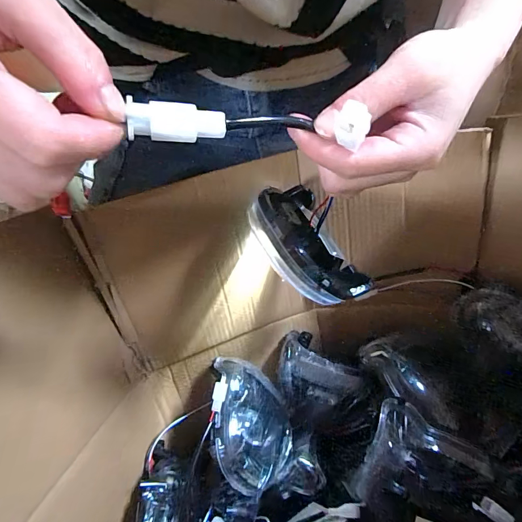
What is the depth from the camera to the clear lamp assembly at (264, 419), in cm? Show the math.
Opposite edges: (221, 357), (303, 495)
Actual span parallel to the image plane ≈ 18.8 cm
Apparent span = √((303 - 221)² + (495 - 357)²) = 161 px
Focal length ≈ 360 px
Distance from the camera = focal length × actual span / apparent span = 360 × 18.8 / 161 = 42.0 cm
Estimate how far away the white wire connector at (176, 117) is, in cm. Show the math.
Opposite edges: (125, 117), (226, 123)
Actual span parallel to the image plane ≈ 4.0 cm
Apparent span = √((226 - 125)² + (123 - 117)²) = 101 px
Distance from the camera = focal length × actual span / apparent span = 360 × 4.0 / 101 = 14.3 cm
